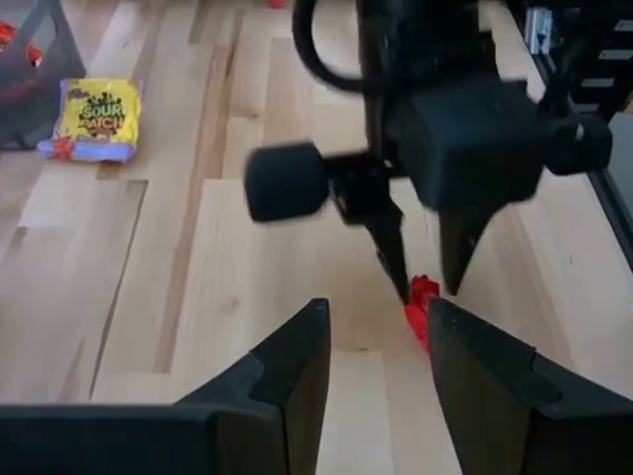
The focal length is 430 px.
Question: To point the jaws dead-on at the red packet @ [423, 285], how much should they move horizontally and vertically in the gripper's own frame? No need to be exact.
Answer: Move the gripper 4 centimeters to the right and 6 centimeters down.

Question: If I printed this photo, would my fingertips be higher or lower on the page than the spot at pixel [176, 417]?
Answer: The fingertips are higher in the photo.

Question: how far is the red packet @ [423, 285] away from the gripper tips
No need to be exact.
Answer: It's 17 centimeters.

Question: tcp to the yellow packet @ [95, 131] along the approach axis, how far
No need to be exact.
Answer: Approx. 26 centimeters.

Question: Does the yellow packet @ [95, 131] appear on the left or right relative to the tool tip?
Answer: Should be left.

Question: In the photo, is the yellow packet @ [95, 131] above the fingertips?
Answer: Yes.

